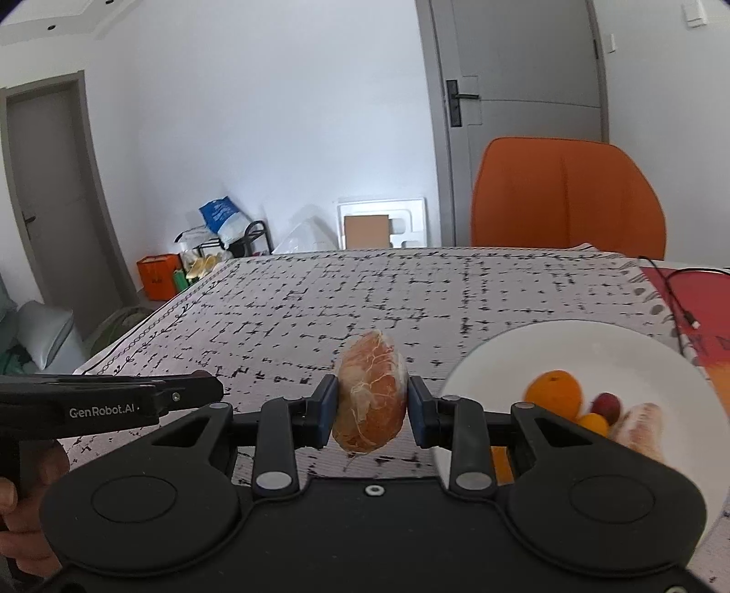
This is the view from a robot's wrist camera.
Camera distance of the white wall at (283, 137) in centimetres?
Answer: 166
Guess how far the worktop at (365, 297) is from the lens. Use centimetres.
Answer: 40
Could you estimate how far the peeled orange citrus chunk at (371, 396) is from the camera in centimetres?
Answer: 12
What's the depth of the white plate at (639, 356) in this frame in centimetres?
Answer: 20
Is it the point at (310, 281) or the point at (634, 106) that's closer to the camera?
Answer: point at (310, 281)
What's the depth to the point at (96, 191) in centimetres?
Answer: 185
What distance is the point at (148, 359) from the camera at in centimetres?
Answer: 33
